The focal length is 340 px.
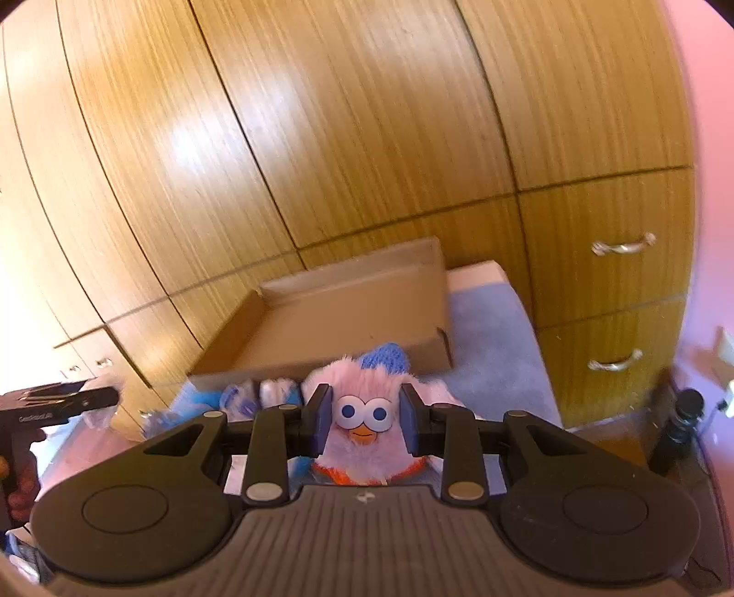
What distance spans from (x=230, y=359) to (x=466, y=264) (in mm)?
371

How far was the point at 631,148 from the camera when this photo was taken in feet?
1.04

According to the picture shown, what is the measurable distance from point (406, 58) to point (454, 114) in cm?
9.5

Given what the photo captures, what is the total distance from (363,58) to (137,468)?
457 mm

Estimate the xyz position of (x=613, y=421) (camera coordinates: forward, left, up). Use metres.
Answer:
(0.646, -0.597, -0.258)

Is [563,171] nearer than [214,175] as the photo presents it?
Yes

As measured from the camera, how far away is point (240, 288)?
0.60 meters

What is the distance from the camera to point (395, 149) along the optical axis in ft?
1.33

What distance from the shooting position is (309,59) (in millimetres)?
348

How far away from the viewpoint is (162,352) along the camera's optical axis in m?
0.78

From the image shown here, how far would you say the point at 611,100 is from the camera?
289 mm

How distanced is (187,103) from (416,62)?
0.35 metres

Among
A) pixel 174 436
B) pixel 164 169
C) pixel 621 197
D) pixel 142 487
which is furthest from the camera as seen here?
pixel 164 169

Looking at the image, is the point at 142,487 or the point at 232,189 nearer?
the point at 142,487

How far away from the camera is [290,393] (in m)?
0.28

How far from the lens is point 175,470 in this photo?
57 millimetres

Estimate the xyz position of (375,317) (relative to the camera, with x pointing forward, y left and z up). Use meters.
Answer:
(0.426, -0.008, -0.002)

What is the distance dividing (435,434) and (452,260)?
0.42 metres

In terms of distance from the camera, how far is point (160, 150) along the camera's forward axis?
0.46 metres

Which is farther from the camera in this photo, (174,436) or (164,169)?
(164,169)

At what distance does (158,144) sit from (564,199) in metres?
0.65

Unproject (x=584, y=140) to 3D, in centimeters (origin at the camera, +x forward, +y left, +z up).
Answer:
(33.5, -28.1, 22.8)

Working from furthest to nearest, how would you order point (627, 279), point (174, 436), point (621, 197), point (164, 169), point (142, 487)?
point (164, 169) → point (627, 279) → point (621, 197) → point (174, 436) → point (142, 487)
